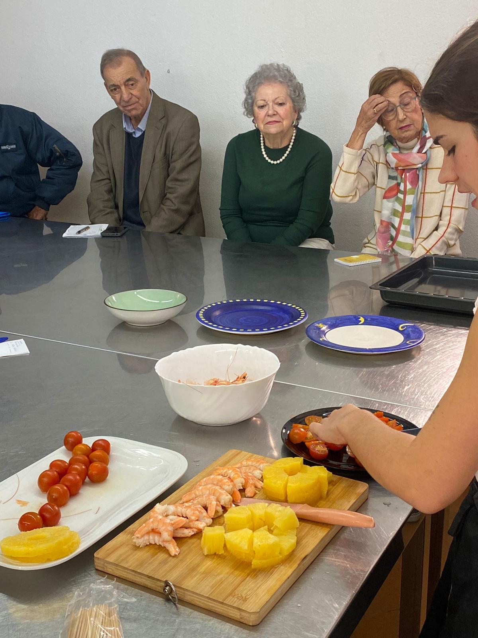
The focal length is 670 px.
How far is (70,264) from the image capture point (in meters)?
2.52

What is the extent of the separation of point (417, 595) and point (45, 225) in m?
2.59

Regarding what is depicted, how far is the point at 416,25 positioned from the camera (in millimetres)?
3668

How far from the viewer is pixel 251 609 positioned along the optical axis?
28.9 inches

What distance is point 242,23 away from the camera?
4.16 m

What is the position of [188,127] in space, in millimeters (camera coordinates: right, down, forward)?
(-304, -1145, 4016)

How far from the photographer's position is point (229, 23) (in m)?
4.20

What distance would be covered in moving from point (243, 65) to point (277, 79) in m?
0.97

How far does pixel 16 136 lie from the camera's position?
440 cm

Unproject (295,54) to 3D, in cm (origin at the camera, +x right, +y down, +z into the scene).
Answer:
(34, -160, 405)

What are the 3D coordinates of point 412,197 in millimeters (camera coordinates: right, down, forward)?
(786, -552, 3043)

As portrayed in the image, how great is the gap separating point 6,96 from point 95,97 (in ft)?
2.80

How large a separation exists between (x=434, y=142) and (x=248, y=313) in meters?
0.95

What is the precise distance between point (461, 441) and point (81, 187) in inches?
186

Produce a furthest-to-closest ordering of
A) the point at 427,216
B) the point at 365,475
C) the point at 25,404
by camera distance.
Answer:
1. the point at 427,216
2. the point at 25,404
3. the point at 365,475

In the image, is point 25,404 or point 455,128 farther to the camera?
point 25,404

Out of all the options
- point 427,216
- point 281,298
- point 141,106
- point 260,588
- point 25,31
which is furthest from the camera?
point 25,31

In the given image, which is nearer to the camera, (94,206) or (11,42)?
(94,206)

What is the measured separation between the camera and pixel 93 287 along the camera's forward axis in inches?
86.0

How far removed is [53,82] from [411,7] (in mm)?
2649

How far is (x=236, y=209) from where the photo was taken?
11.7ft

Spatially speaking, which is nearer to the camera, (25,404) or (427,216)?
(25,404)

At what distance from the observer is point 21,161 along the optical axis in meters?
4.41
